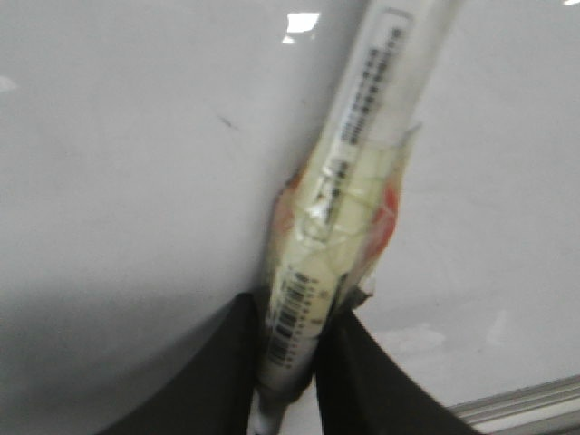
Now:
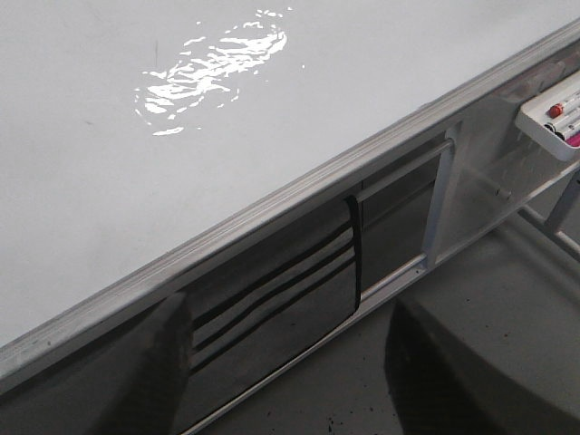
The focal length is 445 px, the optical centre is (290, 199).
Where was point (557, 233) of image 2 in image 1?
out of view
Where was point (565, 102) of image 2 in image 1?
out of view
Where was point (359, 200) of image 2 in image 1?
out of view
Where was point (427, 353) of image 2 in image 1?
on the gripper
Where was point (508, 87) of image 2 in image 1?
out of view
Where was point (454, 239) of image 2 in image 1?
out of view
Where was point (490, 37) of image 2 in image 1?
out of view
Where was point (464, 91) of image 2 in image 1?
out of view
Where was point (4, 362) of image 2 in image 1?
out of view
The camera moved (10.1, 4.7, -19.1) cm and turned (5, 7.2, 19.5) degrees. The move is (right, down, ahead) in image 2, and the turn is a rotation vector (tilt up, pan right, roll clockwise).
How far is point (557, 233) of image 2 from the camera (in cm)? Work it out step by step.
Same point in image 1: out of view, so can't triangulate
Depth by eye ≈ 114.9 cm
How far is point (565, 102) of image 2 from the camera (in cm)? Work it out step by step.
Same point in image 1: out of view, so can't triangulate
Depth by eye ≈ 56.1 cm
